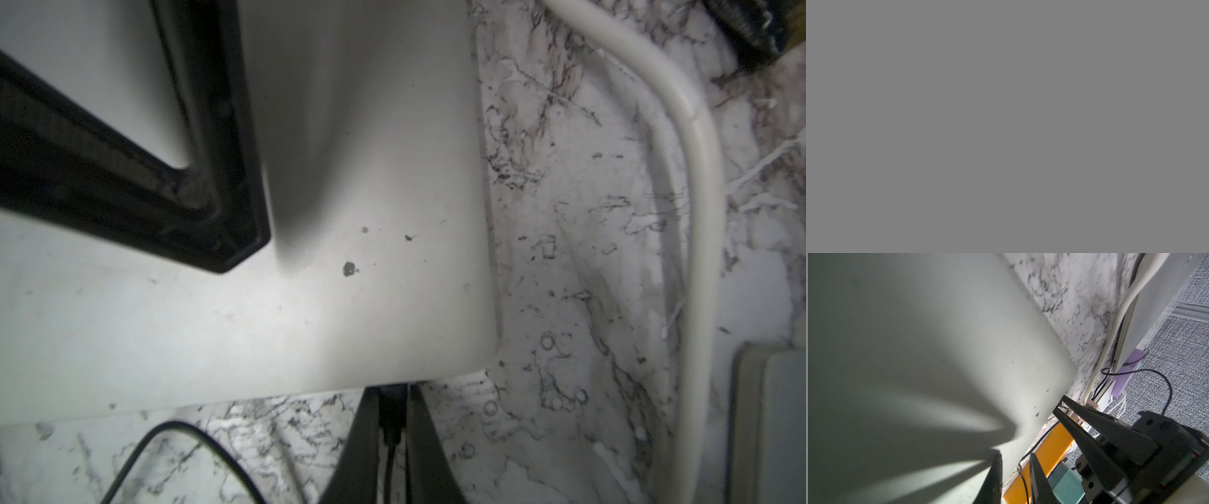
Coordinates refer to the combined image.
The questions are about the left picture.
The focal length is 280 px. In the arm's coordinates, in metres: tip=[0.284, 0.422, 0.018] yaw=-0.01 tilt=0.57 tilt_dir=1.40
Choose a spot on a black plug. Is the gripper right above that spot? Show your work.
Black plug: pixel (391, 413)
Where the gripper would land: (395, 406)
Error right in the picture ≈ -0.001 m
Error up in the picture ≈ 0.001 m
Picture right, in the arm's axes = (cos(yaw), sin(yaw)) = (cos(-0.01), sin(-0.01)) = (1.000, -0.010)
Picture up, in the arm's axes = (-sin(yaw), cos(yaw)) = (0.010, 1.000)
Move = error right × picture right + error up × picture up = -0.001 × (1.000, -0.010) + 0.001 × (0.010, 1.000) = (-0.001, 0.001) m
Target = tip + move = (0.284, 0.422) + (-0.001, 0.001) = (0.283, 0.423) m
Distance to move = √((-0.001)² + 0.001²) = 0.001 m
Lined up (within 0.02 m)? 0.001 < 0.02, so yes
